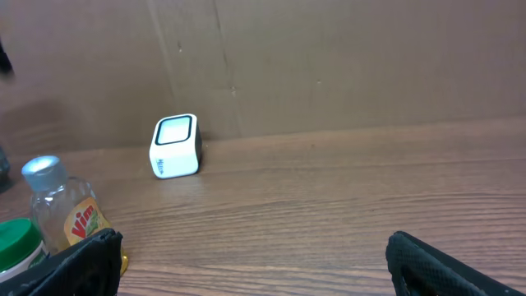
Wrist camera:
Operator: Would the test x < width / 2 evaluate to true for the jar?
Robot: Yes
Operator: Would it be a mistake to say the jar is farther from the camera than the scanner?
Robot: Yes
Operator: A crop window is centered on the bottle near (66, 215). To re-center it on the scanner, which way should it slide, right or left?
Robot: Right
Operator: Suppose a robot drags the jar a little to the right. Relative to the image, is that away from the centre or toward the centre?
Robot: Toward the centre
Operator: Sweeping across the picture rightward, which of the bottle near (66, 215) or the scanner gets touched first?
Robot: The bottle
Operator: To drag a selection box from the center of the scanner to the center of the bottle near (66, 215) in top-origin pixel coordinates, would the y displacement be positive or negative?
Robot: Positive
